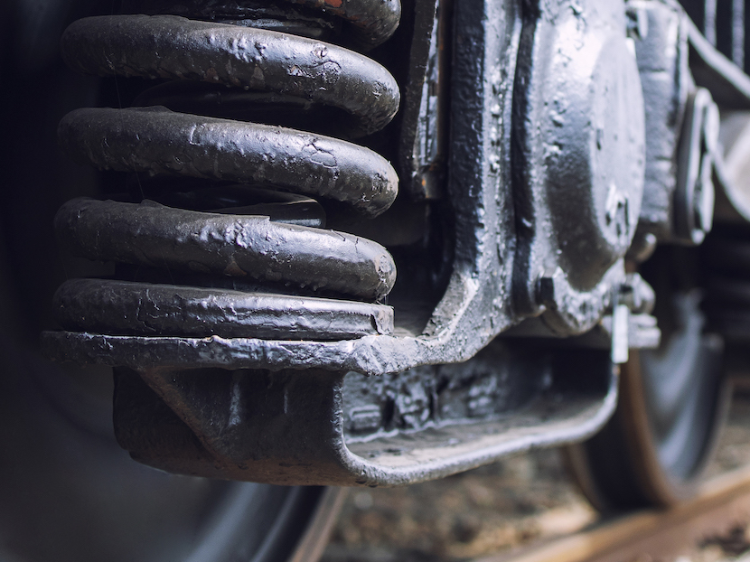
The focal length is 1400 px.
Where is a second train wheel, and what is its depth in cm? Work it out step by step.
Position in the image: (660, 406)
Opposite edges: (630, 510), (693, 252)
Size in the image = sqrt((693 - 630)**2 + (510 - 252)**2) = 266 px
Physical size ~ 38.4 cm
Depth = focal length * physical size / size in the image = 1400 * 38.4 / 266 = 202.1 cm
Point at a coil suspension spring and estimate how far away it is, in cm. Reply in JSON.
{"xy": [232, 110], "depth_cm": 89.0}
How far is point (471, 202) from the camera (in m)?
1.01
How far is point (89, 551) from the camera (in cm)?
110.3
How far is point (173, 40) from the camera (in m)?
0.84
